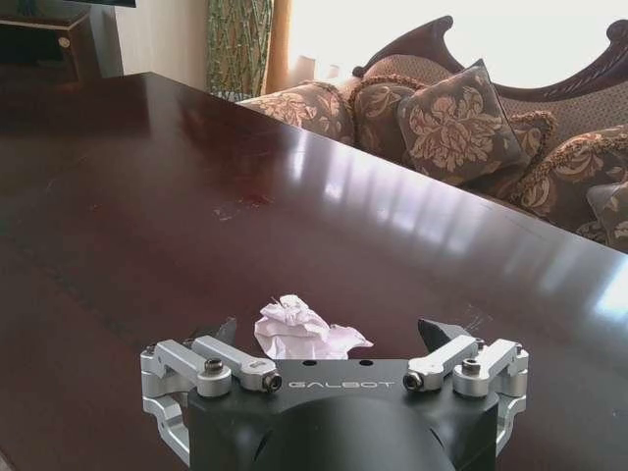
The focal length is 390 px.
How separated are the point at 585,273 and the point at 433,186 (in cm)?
17.6

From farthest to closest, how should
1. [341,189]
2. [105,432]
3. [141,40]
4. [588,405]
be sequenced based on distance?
[141,40], [341,189], [588,405], [105,432]

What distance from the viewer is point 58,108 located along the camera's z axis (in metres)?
0.505

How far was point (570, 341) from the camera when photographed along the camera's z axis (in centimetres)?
27.8

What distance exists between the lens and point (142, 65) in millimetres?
2360

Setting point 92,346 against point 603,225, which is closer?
point 92,346

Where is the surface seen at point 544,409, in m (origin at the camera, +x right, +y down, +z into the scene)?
(0.141, 0.104, 0.228)

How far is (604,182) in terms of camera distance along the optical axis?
3.693ft

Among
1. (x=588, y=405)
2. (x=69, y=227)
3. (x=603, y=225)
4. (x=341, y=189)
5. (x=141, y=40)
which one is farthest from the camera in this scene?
(x=141, y=40)

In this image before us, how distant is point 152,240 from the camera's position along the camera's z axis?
0.311m

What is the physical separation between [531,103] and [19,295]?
1.629 metres

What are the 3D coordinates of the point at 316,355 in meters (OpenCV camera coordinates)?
(0.004, 0.070, 0.227)

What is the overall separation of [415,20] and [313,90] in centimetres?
99.6

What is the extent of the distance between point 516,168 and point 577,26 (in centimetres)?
55.1

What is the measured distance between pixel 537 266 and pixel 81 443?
0.369m

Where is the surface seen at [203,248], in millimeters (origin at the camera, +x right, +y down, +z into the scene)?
(-86, 9, 312)

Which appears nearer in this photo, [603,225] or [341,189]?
[341,189]

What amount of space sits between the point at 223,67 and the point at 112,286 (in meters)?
1.963

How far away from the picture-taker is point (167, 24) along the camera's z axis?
2.402 metres

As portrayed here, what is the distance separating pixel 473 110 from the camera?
1.242 metres

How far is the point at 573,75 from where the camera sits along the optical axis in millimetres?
1339

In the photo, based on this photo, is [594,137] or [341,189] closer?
[341,189]

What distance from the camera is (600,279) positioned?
348mm
